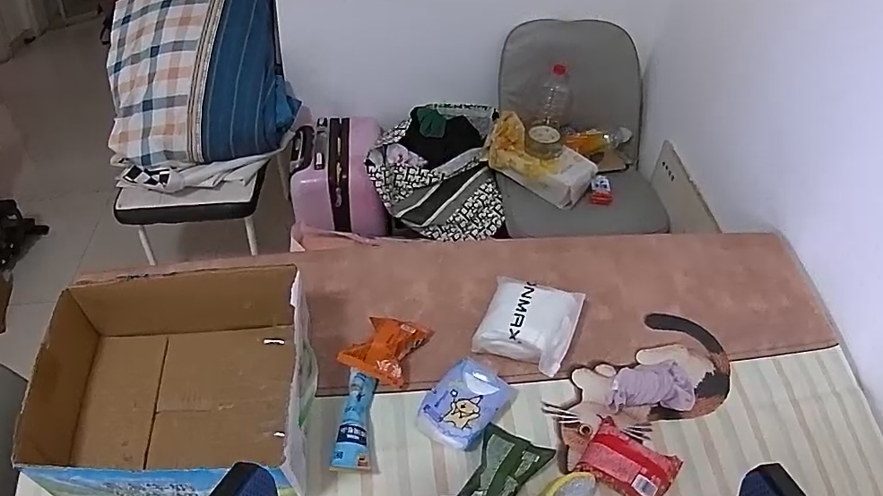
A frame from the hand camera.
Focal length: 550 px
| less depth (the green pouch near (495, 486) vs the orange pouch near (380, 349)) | green pouch |
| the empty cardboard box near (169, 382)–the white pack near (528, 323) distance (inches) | 17.9 |
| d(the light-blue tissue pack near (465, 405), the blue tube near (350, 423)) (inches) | 5.1 |
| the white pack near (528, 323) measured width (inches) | 4.4 |
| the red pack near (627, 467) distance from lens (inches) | 22.8 |
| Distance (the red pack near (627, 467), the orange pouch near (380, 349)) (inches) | 12.4 |
